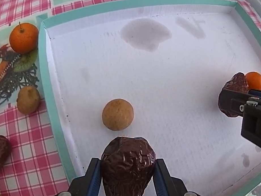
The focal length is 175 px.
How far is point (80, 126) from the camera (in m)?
0.155
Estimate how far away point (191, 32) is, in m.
0.199
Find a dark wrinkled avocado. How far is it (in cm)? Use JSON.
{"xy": [128, 181], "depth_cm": 10.7}
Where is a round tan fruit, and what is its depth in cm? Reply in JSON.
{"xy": [118, 114], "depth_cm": 13.8}
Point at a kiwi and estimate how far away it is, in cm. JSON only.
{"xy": [27, 99], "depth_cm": 13.9}
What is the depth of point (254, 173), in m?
0.157
